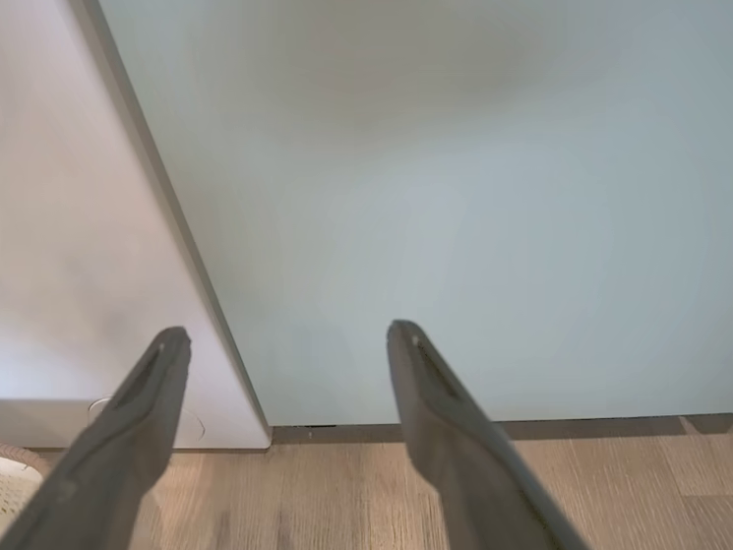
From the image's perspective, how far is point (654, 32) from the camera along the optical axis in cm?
20.4

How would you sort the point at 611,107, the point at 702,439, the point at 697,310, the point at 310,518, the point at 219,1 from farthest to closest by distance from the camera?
the point at 702,439 → the point at 310,518 → the point at 697,310 → the point at 611,107 → the point at 219,1

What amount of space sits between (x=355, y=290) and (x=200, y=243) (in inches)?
3.96

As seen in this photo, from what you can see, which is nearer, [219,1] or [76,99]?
[219,1]

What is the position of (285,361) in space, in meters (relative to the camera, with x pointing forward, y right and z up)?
(0.360, -0.061, -0.066)

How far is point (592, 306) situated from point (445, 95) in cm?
18.6

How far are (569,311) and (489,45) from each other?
19.2 cm

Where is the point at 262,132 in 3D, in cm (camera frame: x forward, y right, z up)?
(22.1, -4.9, 6.7)

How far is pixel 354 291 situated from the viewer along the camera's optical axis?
0.31 m

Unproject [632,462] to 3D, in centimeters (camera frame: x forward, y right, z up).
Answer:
(50.4, 25.6, -18.3)

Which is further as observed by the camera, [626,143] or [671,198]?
[671,198]

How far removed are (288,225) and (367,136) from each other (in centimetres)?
6.8

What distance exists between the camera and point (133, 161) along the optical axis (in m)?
0.23

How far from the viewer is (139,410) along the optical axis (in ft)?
0.25

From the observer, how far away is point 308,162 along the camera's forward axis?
0.771 feet

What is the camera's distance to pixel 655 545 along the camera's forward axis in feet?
1.48

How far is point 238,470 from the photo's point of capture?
19.21 inches

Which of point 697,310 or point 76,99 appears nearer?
point 76,99

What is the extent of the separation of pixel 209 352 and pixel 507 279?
214mm

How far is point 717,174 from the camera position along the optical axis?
0.849 feet

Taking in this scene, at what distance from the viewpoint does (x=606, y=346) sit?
365 millimetres

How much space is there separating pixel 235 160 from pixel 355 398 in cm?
24.4

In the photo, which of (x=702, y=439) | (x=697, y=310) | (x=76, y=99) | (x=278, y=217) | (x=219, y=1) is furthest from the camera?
(x=702, y=439)
